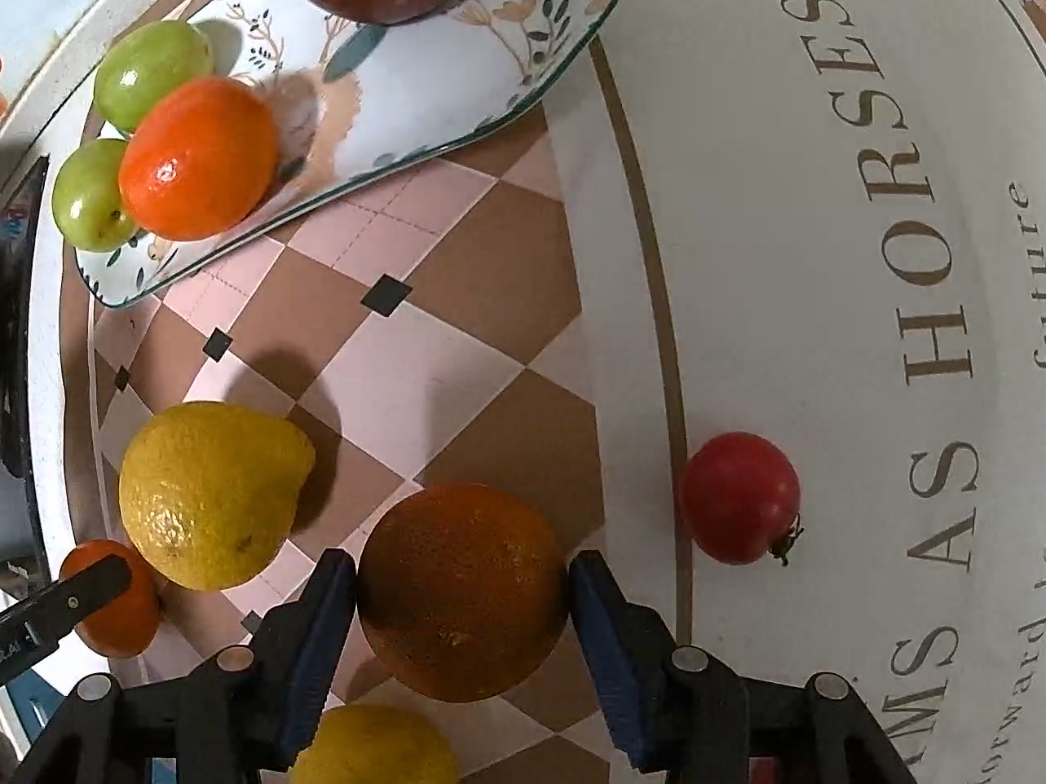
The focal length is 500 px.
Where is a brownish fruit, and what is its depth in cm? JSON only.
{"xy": [461, 593], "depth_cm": 9.8}
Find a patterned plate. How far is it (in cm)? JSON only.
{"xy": [366, 101], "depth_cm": 14.8}
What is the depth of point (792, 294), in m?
0.11
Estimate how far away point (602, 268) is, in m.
0.13
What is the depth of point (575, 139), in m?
0.13
